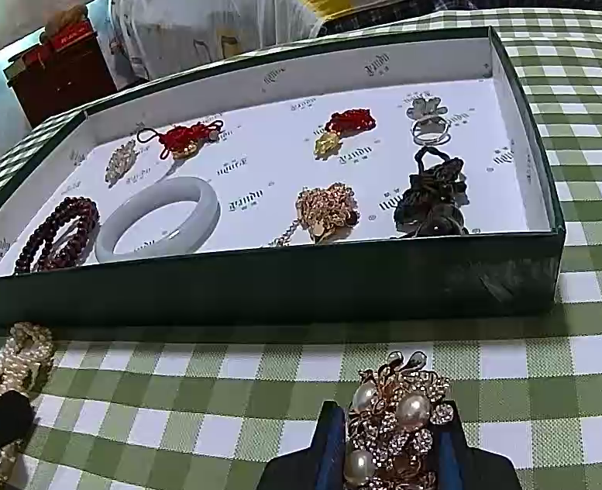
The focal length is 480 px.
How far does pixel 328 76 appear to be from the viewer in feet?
1.04

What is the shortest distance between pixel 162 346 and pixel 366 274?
3.48 inches

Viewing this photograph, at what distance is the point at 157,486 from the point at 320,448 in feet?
0.24

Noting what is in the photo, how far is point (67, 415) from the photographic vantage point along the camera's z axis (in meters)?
0.17

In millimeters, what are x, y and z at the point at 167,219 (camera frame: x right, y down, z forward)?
(-72, -15, 250)

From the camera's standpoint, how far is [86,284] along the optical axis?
17.6 centimetres

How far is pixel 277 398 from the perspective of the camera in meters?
0.15

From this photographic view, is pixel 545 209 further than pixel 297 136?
No

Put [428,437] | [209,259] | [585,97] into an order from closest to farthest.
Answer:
[428,437] → [209,259] → [585,97]

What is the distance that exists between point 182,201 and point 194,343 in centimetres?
10.7

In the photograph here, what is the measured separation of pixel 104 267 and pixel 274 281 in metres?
0.07

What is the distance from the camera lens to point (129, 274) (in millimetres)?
165

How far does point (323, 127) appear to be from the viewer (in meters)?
0.28

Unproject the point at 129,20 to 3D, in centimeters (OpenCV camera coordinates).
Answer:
(-71.7, -89.7, 168.0)

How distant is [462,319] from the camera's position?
0.15 meters

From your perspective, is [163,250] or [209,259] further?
[163,250]

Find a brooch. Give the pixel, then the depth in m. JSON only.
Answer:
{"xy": [398, 444], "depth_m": 0.103}

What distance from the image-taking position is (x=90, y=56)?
1.94 m
